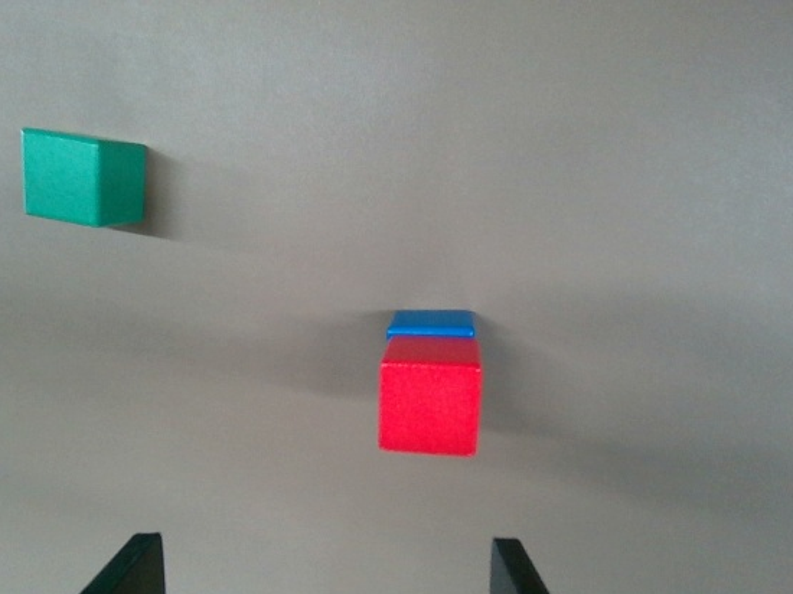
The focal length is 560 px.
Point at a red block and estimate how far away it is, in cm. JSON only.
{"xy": [430, 408], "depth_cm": 27.6}
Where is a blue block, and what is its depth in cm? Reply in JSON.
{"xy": [430, 325], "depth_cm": 32.3}
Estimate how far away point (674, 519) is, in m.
0.372
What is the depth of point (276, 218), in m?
0.356
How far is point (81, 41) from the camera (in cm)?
34.4
